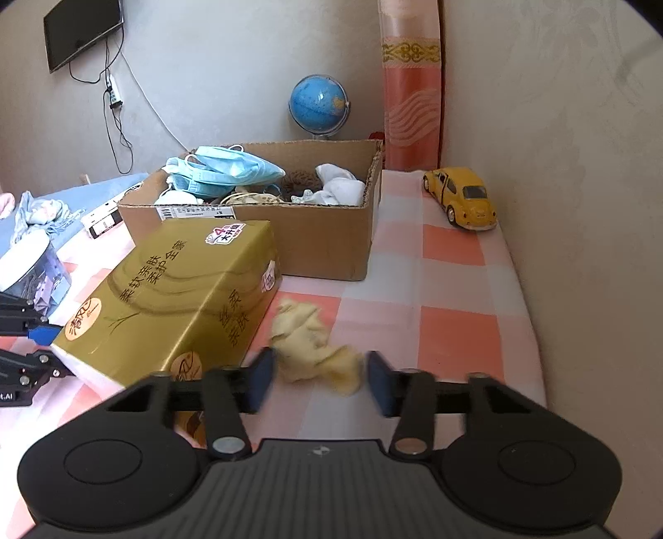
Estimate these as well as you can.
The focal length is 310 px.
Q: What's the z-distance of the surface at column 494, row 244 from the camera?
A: roughly 25.2 cm
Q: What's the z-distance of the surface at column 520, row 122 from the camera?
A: roughly 20.6 cm
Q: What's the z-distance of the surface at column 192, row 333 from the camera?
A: roughly 12.9 cm
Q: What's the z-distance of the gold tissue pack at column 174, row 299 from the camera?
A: roughly 14.1 cm
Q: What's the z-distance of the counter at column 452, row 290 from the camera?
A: roughly 21.1 cm
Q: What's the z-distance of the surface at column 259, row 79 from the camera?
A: roughly 102.4 cm
